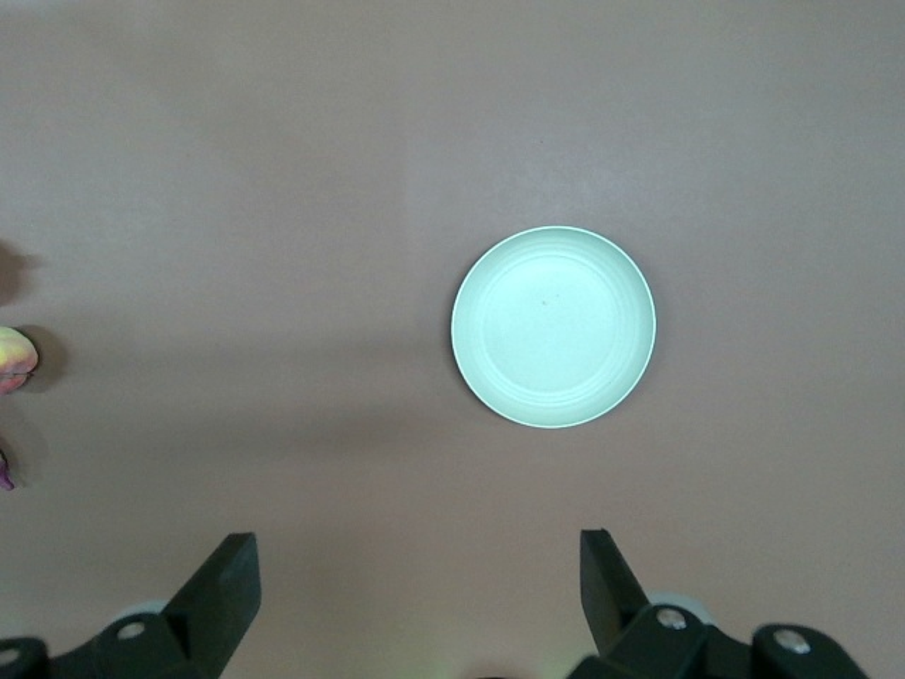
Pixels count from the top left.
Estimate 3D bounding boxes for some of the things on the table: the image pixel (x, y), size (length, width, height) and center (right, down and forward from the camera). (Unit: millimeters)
light green plate: [552, 327], [218, 217, 18], [111, -12, 610] mm

